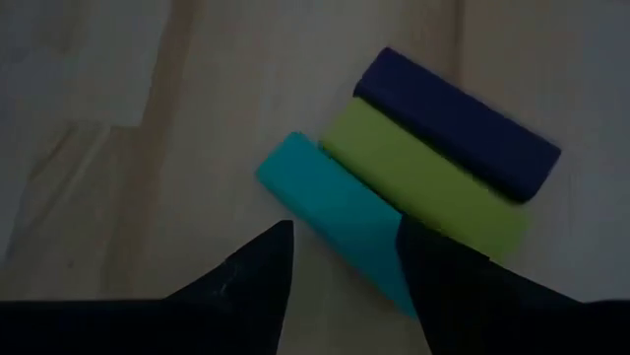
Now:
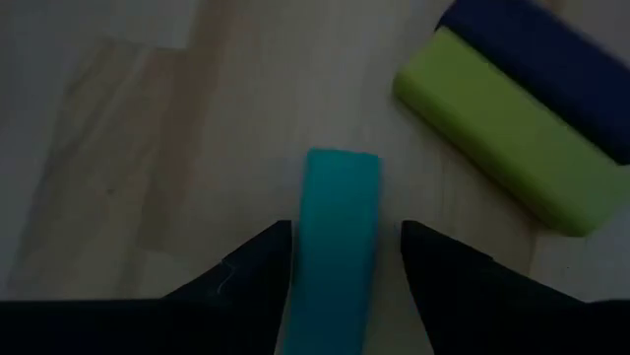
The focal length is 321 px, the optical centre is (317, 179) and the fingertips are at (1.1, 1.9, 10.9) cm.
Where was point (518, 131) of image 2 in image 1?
[426, 182]
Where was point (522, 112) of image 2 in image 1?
[428, 165]
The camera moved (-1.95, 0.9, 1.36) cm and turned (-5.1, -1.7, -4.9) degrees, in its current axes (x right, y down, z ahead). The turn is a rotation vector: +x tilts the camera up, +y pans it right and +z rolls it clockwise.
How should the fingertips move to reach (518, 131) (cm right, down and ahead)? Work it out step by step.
Match in image 1: (426, 182)
Lens distortion: small
Corrected for the turn = (426, 182) rotated by (5.1, 1.7, 4.9) degrees = (438, 163)
Shift in x = 438 − 518 = -80 px
Pixels from centre = 438 − 317 = 121 px
Depth = (focal length × move right − pixels from centre × move ahead) / shift = (321 × (-1.95) − 121 × 1.36) / (-80) = (-625.95 − 164.56) / (-80) = -790.51 / (-80) = 9.9 cm
Right of the camera = (x − centre x) × depth / focal length = (518 − 317) × 9.9 / 321 = 6.2 cm
Down from the camera = (y − centre y) × depth / focal length = (131 − 179) × 9.9 / 321 = -1.5 cm
From the fingertips = (right, down, depth) − fingertips = (6.2, -1.5, 9.9) − (1.1, 1.9, 10.9) = (5.1, -3.4, -1.0) cm
Is that point where the fingertips would close? no
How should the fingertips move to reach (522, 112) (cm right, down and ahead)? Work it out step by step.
Match in image 1: (428, 165)
Lens distortion: small
Corrected for the turn = (428, 165) rotated by (5.1, 1.7, 4.9) degrees = (442, 146)
Shift in x = 442 − 522 = -80 px
Pixels from centre = 442 − 317 = 125 px
Depth = (focal length × move right − pixels from centre × move ahead) / shift = (321 × (-1.95) − 125 × 1.36) / (-80) = (-625.95 − 170) / (-80) = -795.95 / (-80) = 9.9 cm
Right of the camera = (x − centre x) × depth / focal length = (522 − 317) × 9.9 / 321 = 6.3 cm
Down from the camera = (y − centre y) × depth / focal length = (112 − 179) × 9.9 / 321 = -2.1 cm
From the fingertips = (right, down, depth) − fingertips = (6.3, -2.1, 9.9) − (1.1, 1.9, 10.9) = (5.2, -4.0, -1.0) cm
Is that point where the fingertips would close? no
